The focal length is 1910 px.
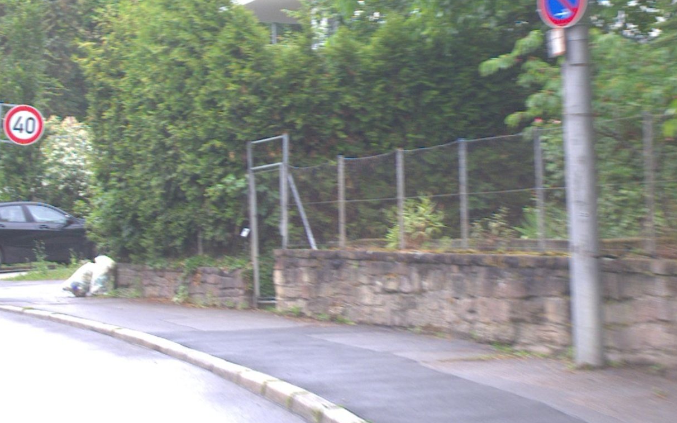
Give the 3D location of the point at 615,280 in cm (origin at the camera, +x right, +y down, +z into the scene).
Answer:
(202, 50, 1393)

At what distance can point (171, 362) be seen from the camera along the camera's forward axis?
674 inches

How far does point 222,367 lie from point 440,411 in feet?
15.7

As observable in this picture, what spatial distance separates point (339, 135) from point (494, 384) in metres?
12.0

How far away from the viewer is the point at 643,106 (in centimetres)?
2177

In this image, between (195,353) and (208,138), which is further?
(208,138)

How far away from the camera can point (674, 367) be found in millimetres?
13245

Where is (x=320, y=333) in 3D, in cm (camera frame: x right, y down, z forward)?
(-18, 120, 1897)

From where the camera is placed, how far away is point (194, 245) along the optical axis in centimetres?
2678

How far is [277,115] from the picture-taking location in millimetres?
24763

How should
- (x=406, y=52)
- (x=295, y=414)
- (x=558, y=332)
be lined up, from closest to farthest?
1. (x=295, y=414)
2. (x=558, y=332)
3. (x=406, y=52)

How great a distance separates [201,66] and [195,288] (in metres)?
3.05

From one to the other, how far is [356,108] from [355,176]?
909 millimetres

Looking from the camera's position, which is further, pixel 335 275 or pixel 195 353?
pixel 335 275

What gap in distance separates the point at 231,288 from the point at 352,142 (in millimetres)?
2535

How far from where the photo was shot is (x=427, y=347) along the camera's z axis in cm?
1707

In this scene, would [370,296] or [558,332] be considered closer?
[558,332]

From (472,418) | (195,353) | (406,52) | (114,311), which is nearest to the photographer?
(472,418)

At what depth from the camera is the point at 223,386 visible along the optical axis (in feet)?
49.5

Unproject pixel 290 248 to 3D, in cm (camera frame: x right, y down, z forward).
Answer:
(-61, 47, 2467)

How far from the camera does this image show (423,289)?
62.1 feet

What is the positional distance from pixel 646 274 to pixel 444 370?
2.02 m

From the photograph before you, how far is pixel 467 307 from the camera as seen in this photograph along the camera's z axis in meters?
17.7
